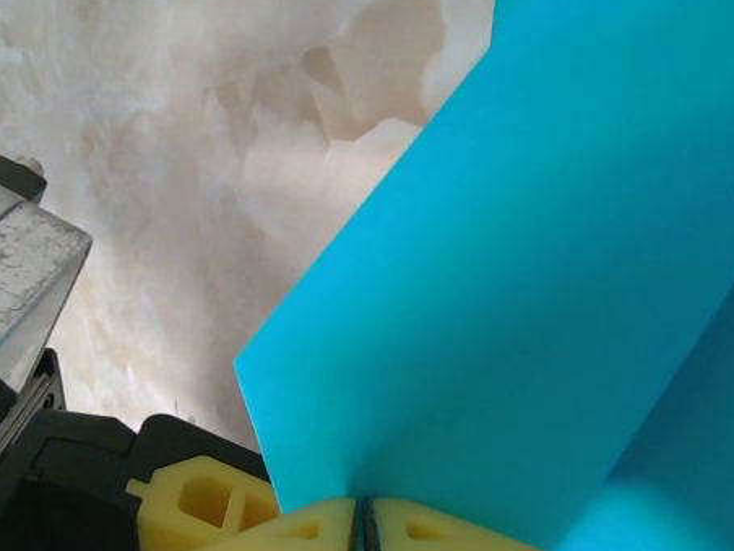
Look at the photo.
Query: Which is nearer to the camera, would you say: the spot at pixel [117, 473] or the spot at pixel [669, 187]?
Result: The spot at pixel [669, 187]
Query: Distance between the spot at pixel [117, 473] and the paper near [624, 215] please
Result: Approx. 10.1 centimeters
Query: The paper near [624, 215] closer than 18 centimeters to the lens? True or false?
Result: True
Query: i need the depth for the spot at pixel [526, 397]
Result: Approx. 8.8 centimeters
